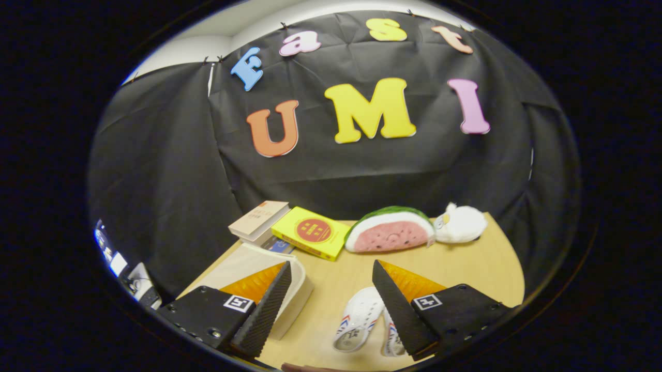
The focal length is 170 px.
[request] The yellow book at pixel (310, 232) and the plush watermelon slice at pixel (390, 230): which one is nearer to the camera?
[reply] The plush watermelon slice.
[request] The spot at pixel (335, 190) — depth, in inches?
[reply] 29.5 inches.
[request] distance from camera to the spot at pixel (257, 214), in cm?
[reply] 61.8 centimetres.
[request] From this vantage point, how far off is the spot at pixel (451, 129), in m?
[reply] 0.483 metres.
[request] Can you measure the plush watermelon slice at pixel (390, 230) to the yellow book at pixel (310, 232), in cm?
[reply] 26.2 centimetres.
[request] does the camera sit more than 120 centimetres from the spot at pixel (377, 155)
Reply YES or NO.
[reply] NO.
